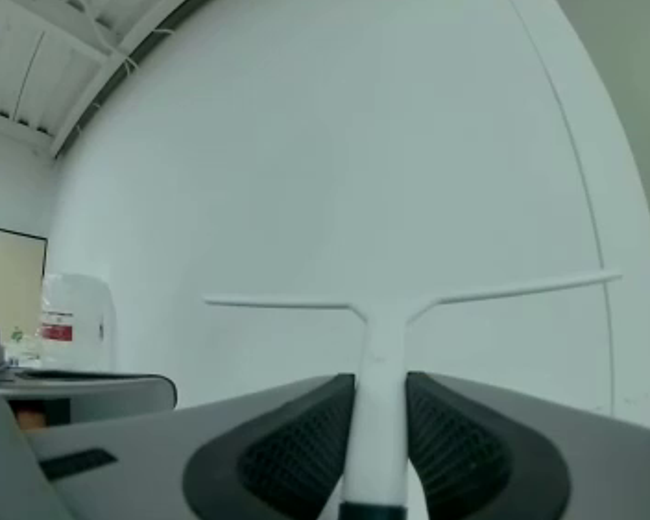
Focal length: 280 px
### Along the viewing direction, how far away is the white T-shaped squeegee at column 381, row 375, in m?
The depth is 0.106m.

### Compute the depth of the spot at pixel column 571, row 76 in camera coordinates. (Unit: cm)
28.8cm from the camera.

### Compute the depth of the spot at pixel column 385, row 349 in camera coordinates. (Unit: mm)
The depth is 112mm.

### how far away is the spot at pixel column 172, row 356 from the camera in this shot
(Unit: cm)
74.4cm or so.

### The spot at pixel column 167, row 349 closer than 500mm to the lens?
nope

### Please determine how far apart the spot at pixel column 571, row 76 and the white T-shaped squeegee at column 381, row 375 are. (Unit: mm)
549mm

